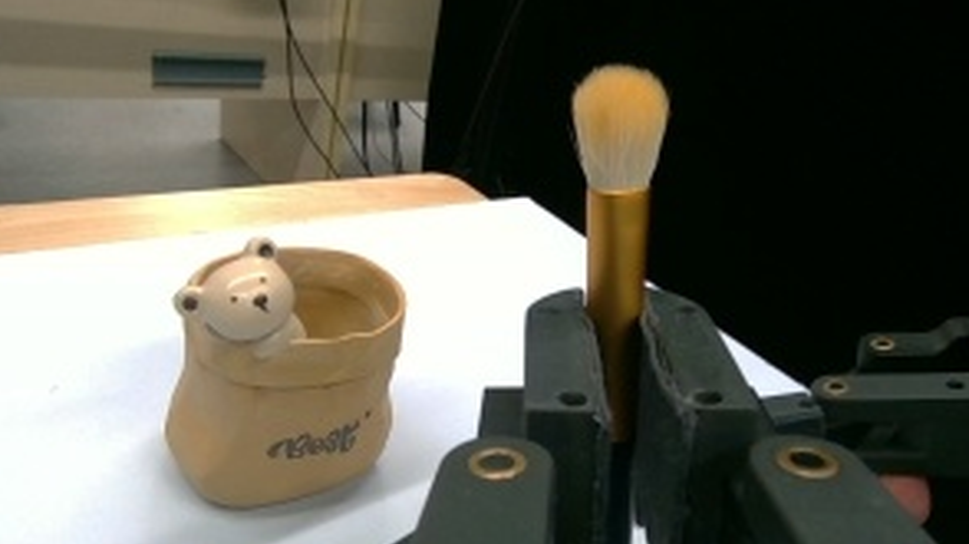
To pick up the bear pot at (x=281, y=393), how wide is it across in centimeters? Just the number. 7.3
Which is nearer to the camera, would you say: the makeup brush at (x=617, y=225) or the bear pot at (x=281, y=393)? makeup brush
